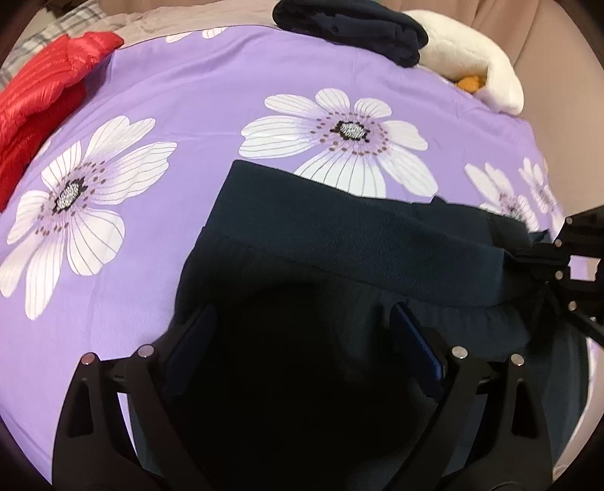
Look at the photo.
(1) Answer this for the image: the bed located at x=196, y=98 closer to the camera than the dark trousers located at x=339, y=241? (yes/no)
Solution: no
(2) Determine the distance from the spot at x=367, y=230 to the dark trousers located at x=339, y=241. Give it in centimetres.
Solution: 1.8 centimetres
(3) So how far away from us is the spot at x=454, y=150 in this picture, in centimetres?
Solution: 30.0 centimetres
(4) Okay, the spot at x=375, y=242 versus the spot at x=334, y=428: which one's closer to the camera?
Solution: the spot at x=334, y=428
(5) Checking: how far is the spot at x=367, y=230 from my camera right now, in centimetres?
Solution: 13.0 centimetres
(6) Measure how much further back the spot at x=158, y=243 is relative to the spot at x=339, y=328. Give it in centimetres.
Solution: 3.3 centimetres
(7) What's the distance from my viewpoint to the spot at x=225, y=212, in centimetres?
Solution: 13.0 centimetres
